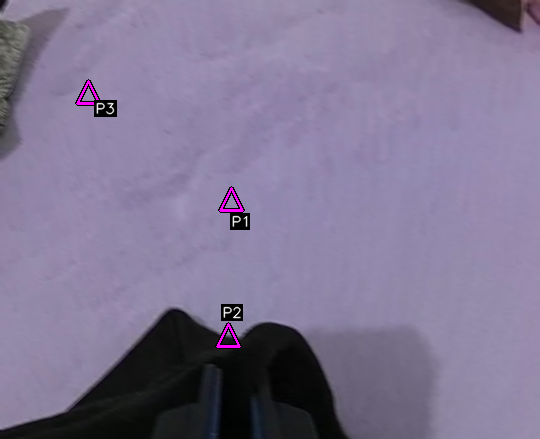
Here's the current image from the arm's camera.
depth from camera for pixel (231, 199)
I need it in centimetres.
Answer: Pixel (231, 199) sits about 26.6 cm away.
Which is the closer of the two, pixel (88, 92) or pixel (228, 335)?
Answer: Pixel (228, 335) sits closer.
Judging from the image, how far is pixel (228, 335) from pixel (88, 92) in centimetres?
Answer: Looks like 23.1 cm.
